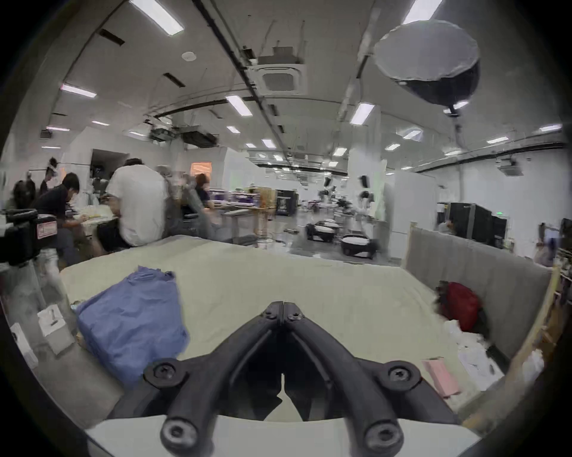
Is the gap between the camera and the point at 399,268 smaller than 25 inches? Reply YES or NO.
NO
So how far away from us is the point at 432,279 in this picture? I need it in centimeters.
Somewhere near 75.6 centimeters.
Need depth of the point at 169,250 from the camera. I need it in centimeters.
Estimated at 99.4 centimeters.
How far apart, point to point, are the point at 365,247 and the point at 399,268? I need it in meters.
Roughly 1.829 meters in a straight line.
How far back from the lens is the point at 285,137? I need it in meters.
The point at 285,137 sits about 7.943 meters away.
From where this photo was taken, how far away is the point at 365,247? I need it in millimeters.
Looks like 2860 millimeters.
